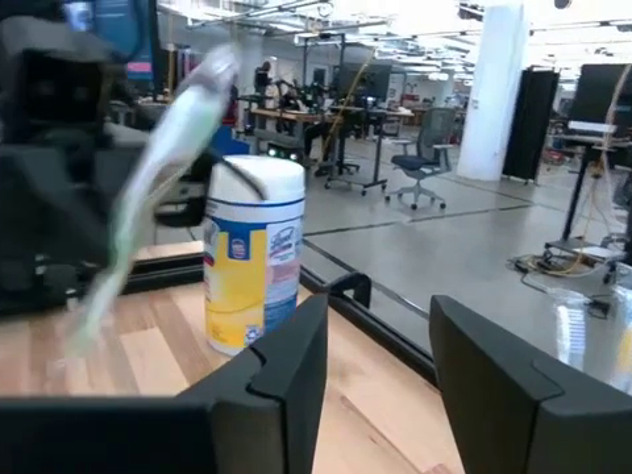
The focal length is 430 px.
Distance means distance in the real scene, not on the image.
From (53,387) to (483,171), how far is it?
5.93 meters

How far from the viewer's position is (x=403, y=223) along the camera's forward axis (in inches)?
157.65

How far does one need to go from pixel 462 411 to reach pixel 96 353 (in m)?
0.48

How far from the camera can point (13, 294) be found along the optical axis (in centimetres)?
54.1

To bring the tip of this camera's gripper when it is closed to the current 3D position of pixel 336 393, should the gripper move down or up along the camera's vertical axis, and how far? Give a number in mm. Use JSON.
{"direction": "down", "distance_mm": 141}

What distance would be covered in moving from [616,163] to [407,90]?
3339 millimetres

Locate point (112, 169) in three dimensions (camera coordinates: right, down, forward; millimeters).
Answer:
(-116, -39, 249)

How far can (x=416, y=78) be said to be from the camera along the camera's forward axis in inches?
223.22

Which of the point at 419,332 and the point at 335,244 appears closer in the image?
the point at 419,332

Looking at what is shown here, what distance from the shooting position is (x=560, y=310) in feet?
0.90

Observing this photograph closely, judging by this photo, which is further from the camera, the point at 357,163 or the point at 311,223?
the point at 357,163

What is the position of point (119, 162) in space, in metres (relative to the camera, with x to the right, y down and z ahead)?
(-0.114, -0.043, 0.254)

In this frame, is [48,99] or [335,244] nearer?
[48,99]

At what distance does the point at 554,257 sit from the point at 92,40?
3622mm

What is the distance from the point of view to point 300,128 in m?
5.31

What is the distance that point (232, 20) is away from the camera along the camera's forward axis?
18.570ft

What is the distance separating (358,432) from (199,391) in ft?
1.19

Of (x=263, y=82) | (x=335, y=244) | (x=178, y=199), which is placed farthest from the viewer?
(x=263, y=82)

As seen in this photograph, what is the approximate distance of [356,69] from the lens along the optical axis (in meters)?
4.78

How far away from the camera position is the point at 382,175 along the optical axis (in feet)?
17.64

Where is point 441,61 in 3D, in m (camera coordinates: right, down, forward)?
(1.657, -2.313, 5.531)

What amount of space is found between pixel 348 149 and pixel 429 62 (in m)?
1.57

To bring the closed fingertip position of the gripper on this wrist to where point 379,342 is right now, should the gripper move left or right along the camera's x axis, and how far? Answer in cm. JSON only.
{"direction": "right", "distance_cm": 6.3}

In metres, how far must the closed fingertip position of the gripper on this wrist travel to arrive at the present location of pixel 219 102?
0.10

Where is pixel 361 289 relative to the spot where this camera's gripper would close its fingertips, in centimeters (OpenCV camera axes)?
(5.2, 5.9, 52.8)

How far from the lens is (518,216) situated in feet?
14.71

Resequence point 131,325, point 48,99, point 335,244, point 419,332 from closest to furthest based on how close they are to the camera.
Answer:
point 48,99 < point 131,325 < point 419,332 < point 335,244
